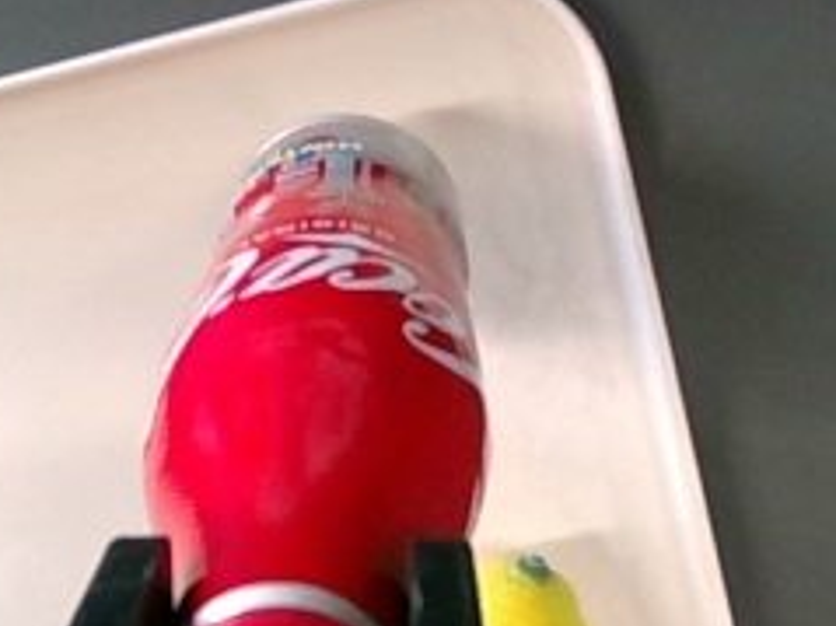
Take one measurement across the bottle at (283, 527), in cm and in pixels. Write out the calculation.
Actual size ≈ 3.6 cm
Opposite edges: (154, 526), (466, 529)
Apparent size = √((466 - 154)² + (529 - 526)²) = 312 px
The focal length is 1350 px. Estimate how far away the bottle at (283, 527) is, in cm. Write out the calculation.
Distance from the camera = focal length × actual size / apparent size = 1350 × 3.6 / 312 = 15.6 cm
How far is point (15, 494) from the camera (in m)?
0.344
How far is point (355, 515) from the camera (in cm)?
14.6
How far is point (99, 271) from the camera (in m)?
0.332
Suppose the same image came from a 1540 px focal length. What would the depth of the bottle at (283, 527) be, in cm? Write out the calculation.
Distance from the camera = focal length × actual size / apparent size = 1540 × 3.6 / 312 = 17.8 cm
